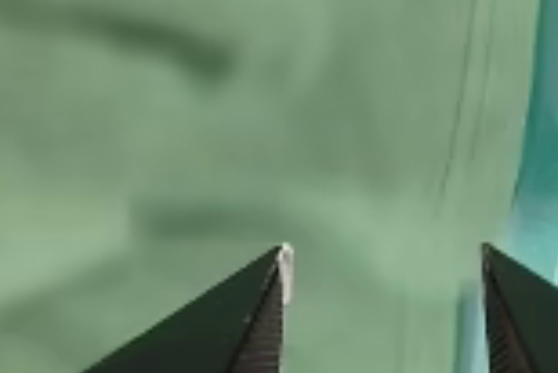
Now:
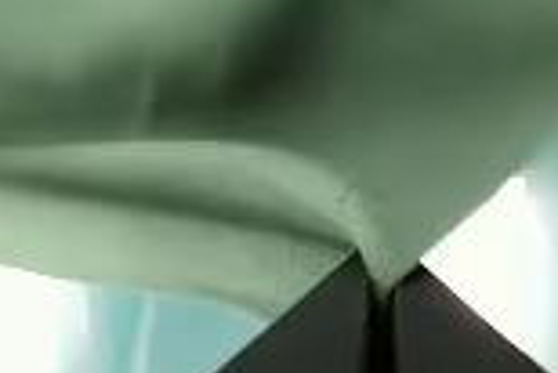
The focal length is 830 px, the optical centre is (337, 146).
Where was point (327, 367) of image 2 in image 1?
on the gripper
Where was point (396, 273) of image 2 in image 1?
on the gripper
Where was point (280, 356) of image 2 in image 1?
on the gripper
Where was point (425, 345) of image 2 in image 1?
on the gripper
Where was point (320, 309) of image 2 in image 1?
on the gripper
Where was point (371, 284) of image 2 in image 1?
on the gripper
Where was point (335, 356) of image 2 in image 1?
on the gripper
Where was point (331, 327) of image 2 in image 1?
on the gripper
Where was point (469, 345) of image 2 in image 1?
on the gripper
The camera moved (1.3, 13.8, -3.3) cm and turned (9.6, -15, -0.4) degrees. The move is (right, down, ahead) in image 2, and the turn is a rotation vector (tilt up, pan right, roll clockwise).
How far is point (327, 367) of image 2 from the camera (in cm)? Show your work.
Match in image 1: it moves with the camera, so can't triangulate
Estimated depth ≈ 11.3 cm
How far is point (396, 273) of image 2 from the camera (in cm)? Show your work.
Match in image 1: it moves with the camera, so can't triangulate
Estimated depth ≈ 15.2 cm
